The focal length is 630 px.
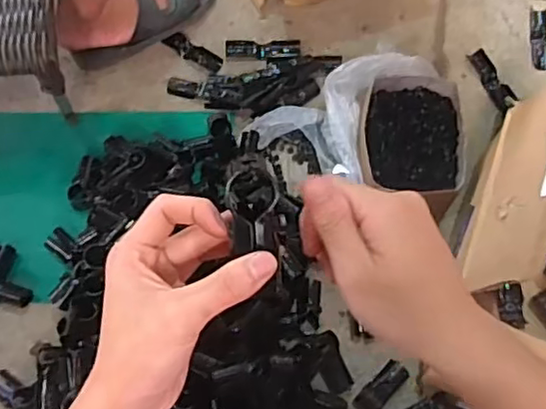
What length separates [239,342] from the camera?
82.2 cm

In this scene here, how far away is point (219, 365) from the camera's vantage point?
80.0cm

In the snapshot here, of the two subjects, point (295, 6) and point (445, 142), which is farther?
point (295, 6)

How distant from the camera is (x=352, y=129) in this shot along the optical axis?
3.137 ft

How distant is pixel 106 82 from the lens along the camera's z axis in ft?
3.441

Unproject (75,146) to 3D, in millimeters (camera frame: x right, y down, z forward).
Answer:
(-323, -95, 1013)

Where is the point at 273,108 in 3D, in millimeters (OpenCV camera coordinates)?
(1, -155, 1013)

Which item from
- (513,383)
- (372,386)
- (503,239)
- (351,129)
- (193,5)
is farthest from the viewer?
(193,5)

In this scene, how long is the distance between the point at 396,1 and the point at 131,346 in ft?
3.139

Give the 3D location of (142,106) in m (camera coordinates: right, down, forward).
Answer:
(-0.216, -0.163, 1.032)

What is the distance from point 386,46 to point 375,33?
5.8cm

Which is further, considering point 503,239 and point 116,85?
point 116,85

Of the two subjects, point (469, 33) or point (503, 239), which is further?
point (469, 33)

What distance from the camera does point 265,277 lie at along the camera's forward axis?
1.191 feet

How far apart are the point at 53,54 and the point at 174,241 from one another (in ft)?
1.789

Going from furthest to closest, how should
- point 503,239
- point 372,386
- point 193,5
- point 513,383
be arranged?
point 193,5 > point 372,386 > point 503,239 > point 513,383

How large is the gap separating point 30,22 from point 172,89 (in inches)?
10.62

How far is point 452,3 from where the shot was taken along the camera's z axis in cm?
115.5

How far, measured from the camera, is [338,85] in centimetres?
98.8

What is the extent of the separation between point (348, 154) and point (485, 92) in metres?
0.306

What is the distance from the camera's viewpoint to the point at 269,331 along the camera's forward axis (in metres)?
0.838

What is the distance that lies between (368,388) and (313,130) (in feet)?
1.288

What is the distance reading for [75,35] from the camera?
1.029 metres
